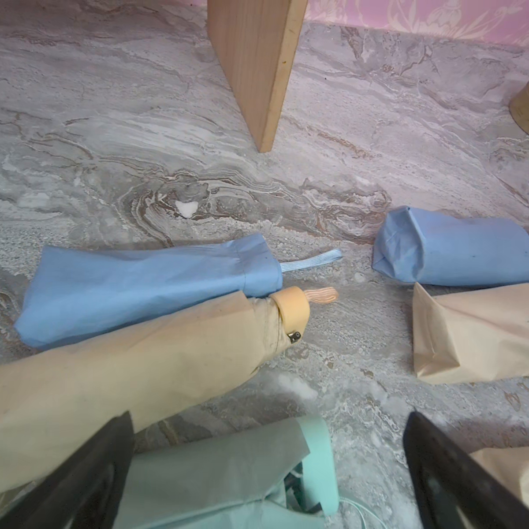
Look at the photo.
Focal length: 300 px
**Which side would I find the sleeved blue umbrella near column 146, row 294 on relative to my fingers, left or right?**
left

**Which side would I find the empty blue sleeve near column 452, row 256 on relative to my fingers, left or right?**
right

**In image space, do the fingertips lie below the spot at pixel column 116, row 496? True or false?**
False

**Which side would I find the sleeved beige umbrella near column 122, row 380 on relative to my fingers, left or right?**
left

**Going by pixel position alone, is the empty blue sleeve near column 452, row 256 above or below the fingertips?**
Above

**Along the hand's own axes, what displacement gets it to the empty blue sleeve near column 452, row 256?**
16.1 centimeters to the right / 2.7 centimeters down / 17.0 centimeters forward

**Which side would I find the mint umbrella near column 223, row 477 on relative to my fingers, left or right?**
left

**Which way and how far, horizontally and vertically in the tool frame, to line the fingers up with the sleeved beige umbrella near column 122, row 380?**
8.0 centimeters to the left / 4.1 centimeters down

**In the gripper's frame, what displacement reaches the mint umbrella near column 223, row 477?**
2.4 centimeters to the left / 8.2 centimeters down / 3.1 centimeters forward

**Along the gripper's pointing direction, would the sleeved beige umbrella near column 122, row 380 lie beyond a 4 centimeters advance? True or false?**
True

